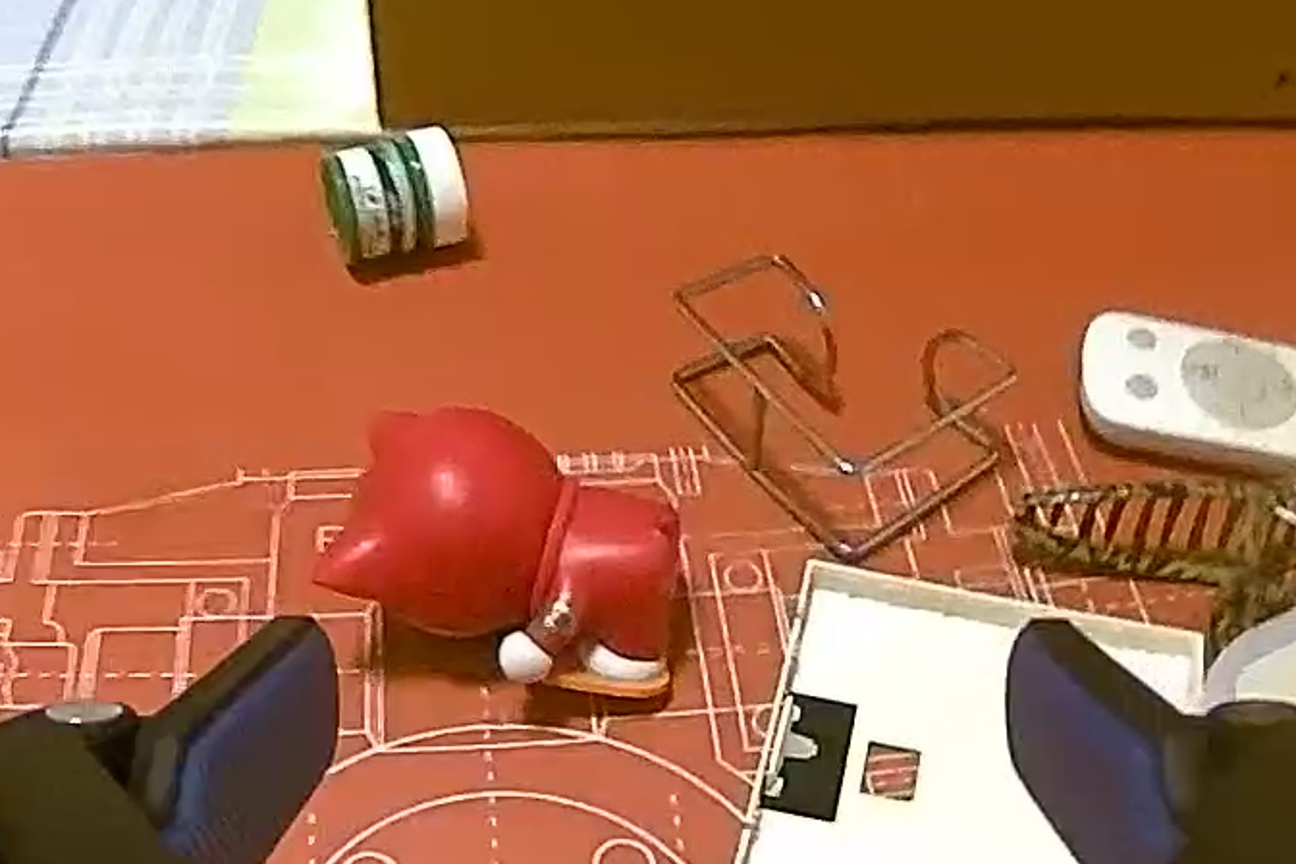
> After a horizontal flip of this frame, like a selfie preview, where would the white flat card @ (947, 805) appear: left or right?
left
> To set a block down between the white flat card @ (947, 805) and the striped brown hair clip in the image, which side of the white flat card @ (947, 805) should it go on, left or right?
right
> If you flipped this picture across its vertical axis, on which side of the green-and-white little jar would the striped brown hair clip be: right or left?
left
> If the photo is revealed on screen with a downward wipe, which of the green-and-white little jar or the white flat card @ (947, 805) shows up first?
the green-and-white little jar
